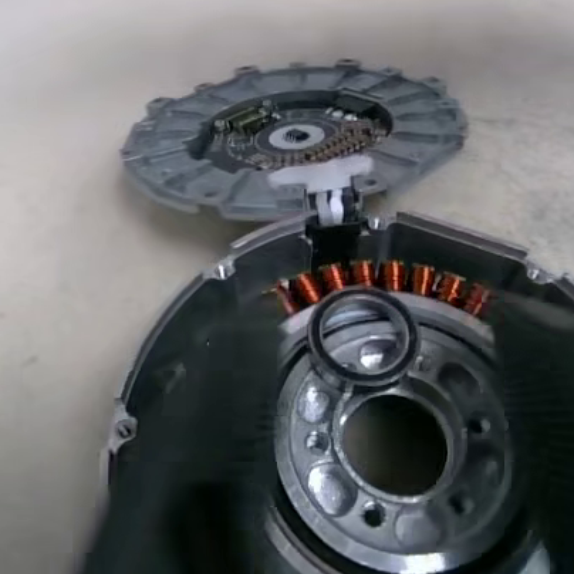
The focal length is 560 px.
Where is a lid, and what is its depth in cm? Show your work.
Pixel: (257, 142)
Opposite edges: (131, 175), (446, 96)
Apparent size = √((446 − 131)² + (175 − 96)²) = 325 px
True size ≈ 8.9 cm
Distance from the camera = focal length × true size / apparent size = 560 × 8.9 / 325 = 15.3 cm
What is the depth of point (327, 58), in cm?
20.0
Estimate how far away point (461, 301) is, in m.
0.118
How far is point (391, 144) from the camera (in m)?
0.143
